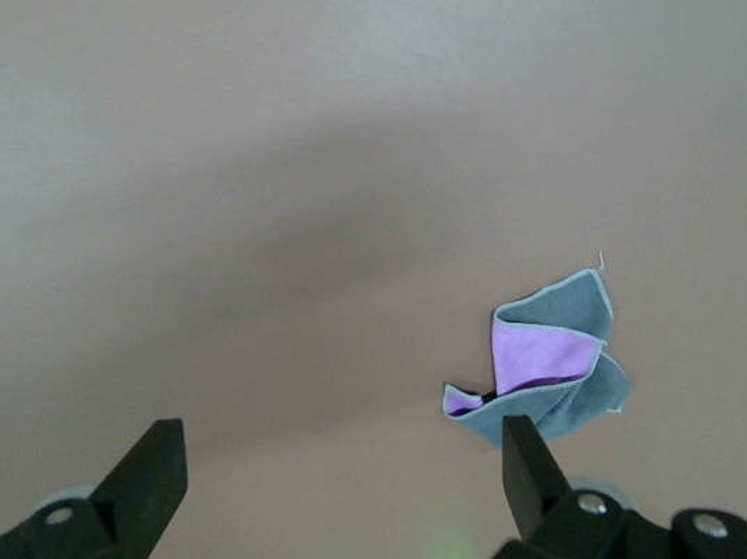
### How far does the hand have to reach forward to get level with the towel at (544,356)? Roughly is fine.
Around 39 centimeters to go.

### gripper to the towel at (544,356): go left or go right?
Right for the towel at (544,356).

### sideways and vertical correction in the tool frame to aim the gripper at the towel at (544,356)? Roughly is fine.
The gripper should go 19 centimeters to the right and 12 centimeters down.

